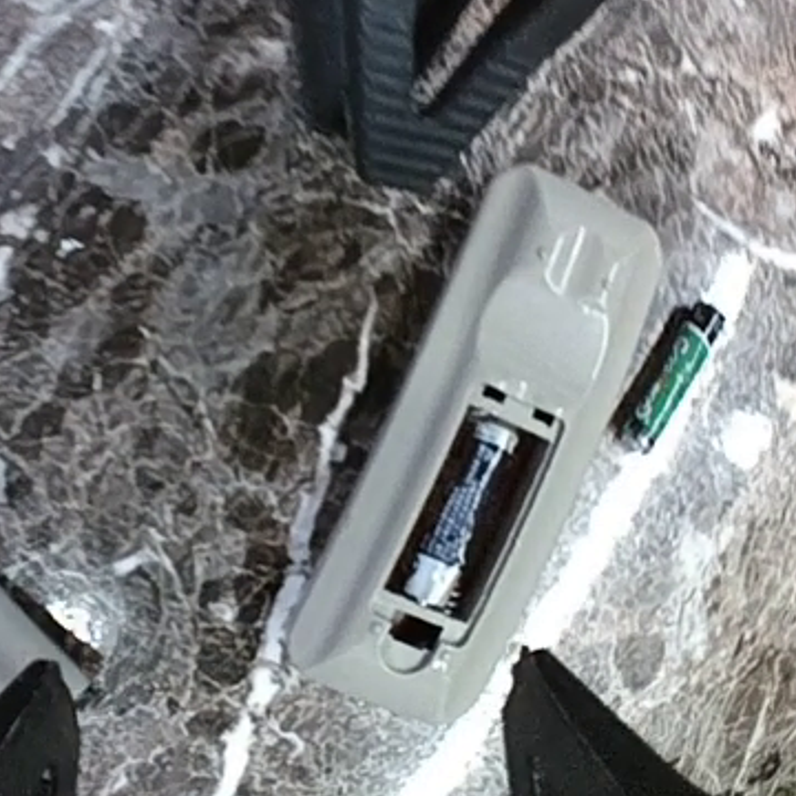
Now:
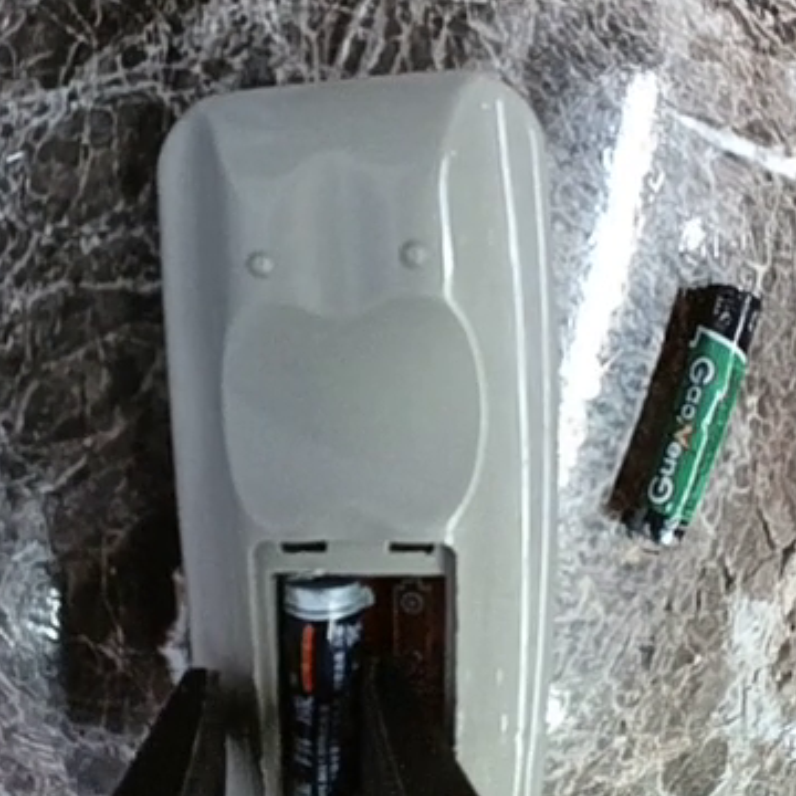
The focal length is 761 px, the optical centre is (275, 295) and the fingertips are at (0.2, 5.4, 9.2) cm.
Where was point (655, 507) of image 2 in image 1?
[638, 419]
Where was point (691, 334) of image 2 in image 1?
[679, 327]
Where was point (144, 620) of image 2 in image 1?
[317, 404]
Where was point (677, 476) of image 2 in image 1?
[655, 403]
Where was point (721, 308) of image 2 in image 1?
[700, 313]
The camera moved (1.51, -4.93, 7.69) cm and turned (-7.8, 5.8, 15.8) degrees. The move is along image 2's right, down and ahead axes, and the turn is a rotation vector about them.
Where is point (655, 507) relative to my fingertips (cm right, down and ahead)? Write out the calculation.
Match in image 1: (638, 419)
Lens distortion: too large to triangulate
Estimated depth ~ 10.5 cm
Right of the camera ~ 5.9 cm
Down from the camera ~ 3.3 cm
From the fingertips = (right, down, depth) - fingertips = (5.9, 3.3, 10.5) - (0.2, 5.4, 9.2) = (5.7, -2.1, 1.3) cm
Between the fingers? no
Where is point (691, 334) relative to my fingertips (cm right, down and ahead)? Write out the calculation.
Match in image 1: (679, 327)
Lens distortion: too large to triangulate
Estimated depth ~ 11.3 cm
Right of the camera ~ 6.9 cm
Down from the camera ~ 0.7 cm
From the fingertips = (right, down, depth) - fingertips = (6.9, 0.7, 11.3) - (0.2, 5.4, 9.2) = (6.7, -4.7, 2.1) cm
Between the fingers? no
